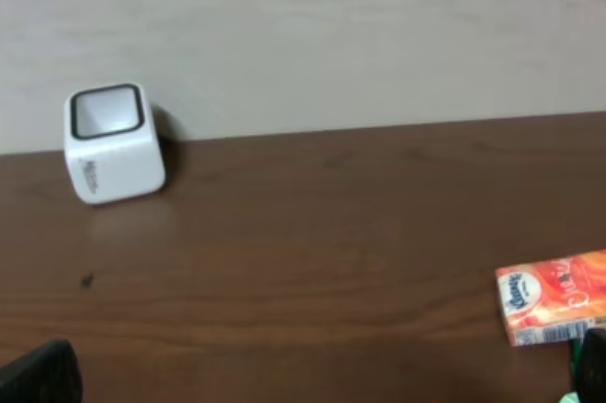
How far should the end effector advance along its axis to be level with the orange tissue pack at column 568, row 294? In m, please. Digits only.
0.171

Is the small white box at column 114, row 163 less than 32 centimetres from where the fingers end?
no

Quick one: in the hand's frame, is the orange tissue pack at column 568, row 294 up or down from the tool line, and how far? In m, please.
down 0.101

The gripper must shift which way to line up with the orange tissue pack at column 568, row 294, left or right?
right

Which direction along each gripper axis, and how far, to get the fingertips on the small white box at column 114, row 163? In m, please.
left 0.203, then down 0.099, then forward 0.383

